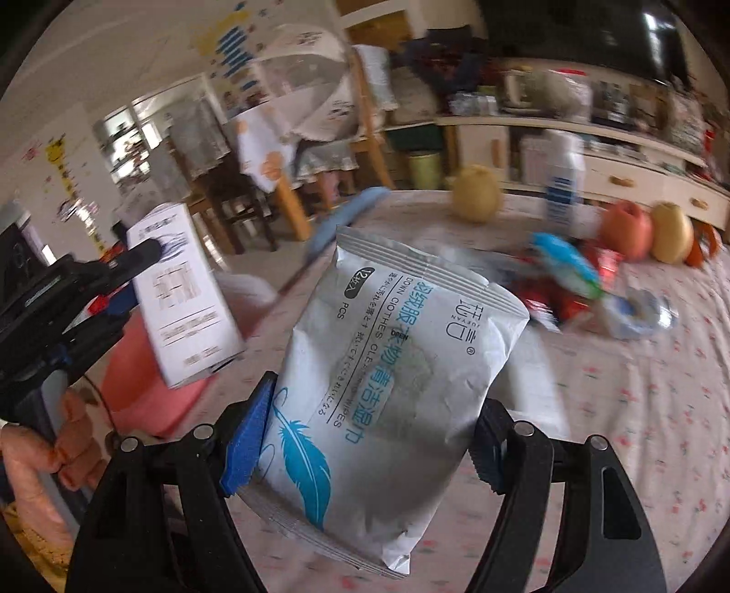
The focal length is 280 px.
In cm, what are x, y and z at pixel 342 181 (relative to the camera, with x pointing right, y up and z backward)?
(-16.8, 82.1, -179.6)

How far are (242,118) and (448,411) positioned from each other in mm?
1408

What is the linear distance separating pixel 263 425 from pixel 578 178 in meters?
0.372

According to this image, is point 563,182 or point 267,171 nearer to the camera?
point 563,182

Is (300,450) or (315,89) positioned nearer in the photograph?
(300,450)

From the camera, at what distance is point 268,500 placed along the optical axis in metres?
0.085

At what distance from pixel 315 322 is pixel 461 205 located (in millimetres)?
317

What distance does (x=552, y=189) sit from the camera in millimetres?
262

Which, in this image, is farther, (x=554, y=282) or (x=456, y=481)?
(x=554, y=282)

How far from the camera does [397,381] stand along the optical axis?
0.093 metres

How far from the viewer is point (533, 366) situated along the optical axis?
0.181 metres

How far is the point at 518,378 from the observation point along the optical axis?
17.3 cm

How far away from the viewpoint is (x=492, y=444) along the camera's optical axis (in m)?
0.071

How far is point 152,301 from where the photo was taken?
0.455 ft

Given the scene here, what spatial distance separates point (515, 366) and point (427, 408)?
0.404 ft

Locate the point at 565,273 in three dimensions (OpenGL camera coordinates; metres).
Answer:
(0.153, 0.022, -0.177)

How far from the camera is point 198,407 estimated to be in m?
0.258
